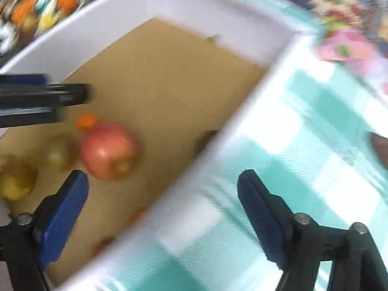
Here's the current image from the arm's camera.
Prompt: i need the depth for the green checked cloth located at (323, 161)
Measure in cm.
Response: 24.5 centimetres

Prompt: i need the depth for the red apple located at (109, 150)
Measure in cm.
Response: 22.9 centimetres

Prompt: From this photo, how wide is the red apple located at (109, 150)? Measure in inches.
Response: 2.6 inches

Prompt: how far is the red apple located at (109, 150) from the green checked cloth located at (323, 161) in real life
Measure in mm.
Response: 277 millimetres

